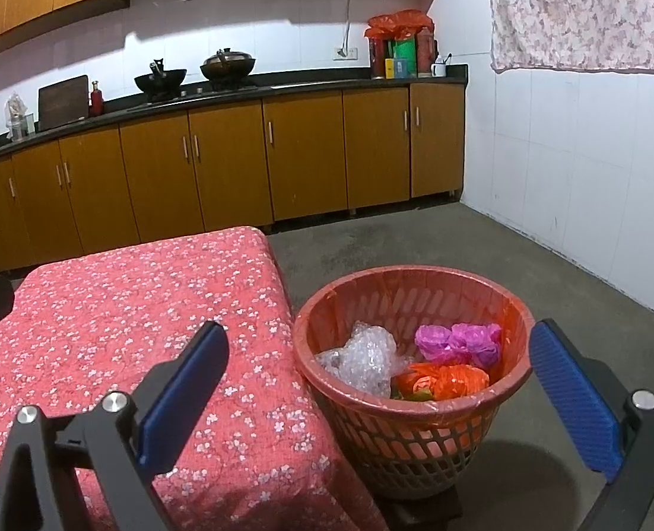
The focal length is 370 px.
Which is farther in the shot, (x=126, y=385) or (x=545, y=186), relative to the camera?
(x=545, y=186)

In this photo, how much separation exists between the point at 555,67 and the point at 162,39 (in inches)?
86.69

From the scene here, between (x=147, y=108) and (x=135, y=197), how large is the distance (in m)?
0.455

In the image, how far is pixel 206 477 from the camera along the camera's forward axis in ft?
0.812

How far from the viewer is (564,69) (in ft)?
3.635

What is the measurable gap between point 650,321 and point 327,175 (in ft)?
5.472

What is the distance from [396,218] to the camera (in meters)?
2.033

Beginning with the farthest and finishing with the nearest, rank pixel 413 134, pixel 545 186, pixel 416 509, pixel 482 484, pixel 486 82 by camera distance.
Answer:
1. pixel 413 134
2. pixel 486 82
3. pixel 545 186
4. pixel 482 484
5. pixel 416 509

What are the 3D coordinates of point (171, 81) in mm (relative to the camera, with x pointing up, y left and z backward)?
(951, 877, -1668)

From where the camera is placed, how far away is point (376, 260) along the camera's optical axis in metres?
1.624

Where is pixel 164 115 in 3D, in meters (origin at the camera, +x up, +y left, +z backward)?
(0.698, 0.822, -1.560)

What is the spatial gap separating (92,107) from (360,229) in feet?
6.145

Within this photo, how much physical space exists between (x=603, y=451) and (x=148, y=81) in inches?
82.81

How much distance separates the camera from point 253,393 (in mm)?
332

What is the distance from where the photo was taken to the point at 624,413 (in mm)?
59

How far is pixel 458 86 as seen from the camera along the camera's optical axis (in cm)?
181.9

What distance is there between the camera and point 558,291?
1216 millimetres

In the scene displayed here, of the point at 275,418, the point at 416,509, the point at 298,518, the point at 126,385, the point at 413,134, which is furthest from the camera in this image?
the point at 413,134

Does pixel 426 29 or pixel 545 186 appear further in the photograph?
pixel 426 29

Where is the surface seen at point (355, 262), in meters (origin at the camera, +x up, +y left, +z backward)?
(0.013, -0.125, -1.619)

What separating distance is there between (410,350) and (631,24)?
52.32 inches

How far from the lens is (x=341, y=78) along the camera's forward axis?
7.118ft
